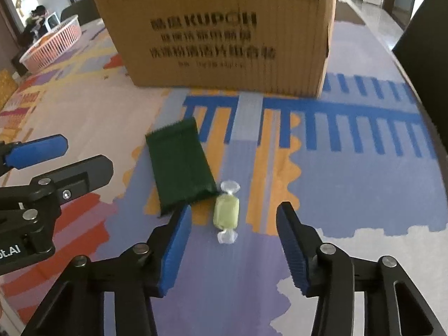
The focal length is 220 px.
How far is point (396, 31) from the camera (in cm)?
175.5
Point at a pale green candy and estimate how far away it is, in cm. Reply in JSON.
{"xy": [225, 216], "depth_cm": 14.6}
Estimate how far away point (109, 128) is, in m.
0.229
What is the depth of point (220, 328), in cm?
10.9
